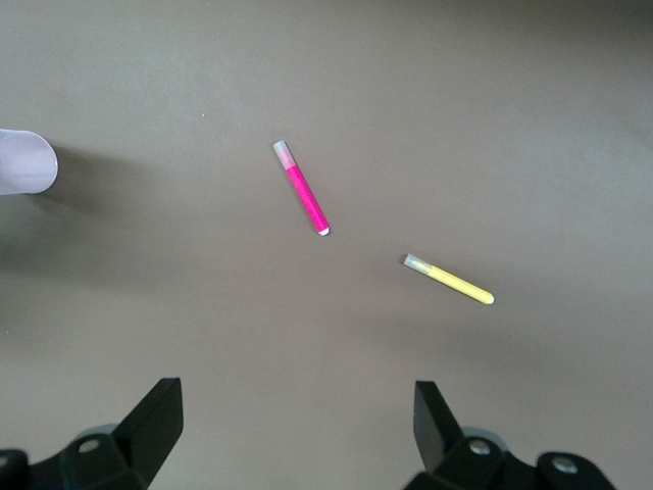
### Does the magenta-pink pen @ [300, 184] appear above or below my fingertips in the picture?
Above.

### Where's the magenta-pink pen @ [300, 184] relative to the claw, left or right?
Left.

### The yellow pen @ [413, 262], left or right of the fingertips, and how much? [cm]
Right: 12.7 cm.

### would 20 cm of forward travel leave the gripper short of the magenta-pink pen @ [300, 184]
Yes.

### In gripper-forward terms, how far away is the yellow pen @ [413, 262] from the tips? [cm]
36.6 cm.

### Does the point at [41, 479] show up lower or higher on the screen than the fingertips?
Lower.

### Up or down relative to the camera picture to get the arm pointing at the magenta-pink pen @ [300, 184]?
Up.

